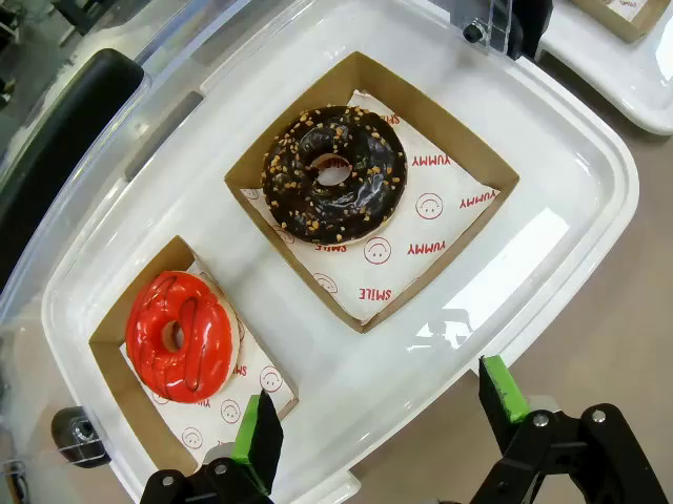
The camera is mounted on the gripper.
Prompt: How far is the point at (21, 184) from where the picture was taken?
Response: approx. 6.7 centimetres

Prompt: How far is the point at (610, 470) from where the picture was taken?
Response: approx. 6.9 centimetres

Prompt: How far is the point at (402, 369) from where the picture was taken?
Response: approx. 22.9 centimetres

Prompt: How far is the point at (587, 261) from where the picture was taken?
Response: approx. 19.5 centimetres

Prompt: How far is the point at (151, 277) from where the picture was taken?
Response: approx. 25.6 centimetres

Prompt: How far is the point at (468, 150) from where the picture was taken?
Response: approx. 22.1 centimetres

